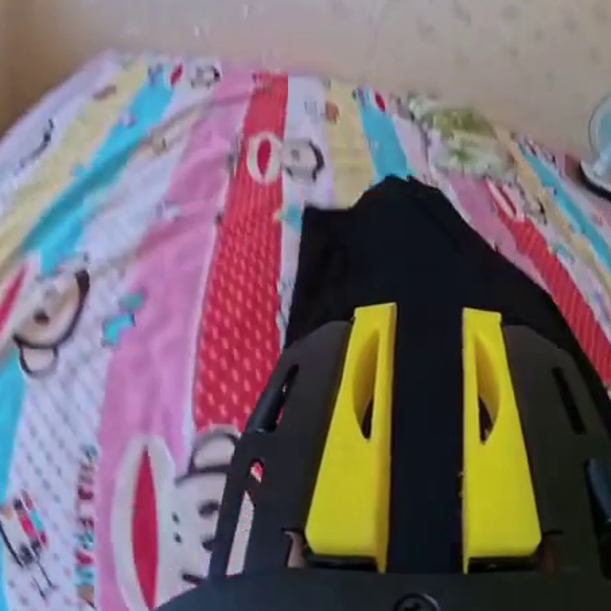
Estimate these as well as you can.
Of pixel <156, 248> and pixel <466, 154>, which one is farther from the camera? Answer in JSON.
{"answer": "pixel <466, 154>"}
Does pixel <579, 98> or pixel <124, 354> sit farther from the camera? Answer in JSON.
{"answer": "pixel <579, 98>"}
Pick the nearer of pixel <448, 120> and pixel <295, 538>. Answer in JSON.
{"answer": "pixel <295, 538>"}
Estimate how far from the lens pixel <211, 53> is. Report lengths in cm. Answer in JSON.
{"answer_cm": 99.7}
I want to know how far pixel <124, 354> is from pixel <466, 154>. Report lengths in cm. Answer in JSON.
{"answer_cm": 85.9}
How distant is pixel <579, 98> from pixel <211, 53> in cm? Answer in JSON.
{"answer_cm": 119.7}
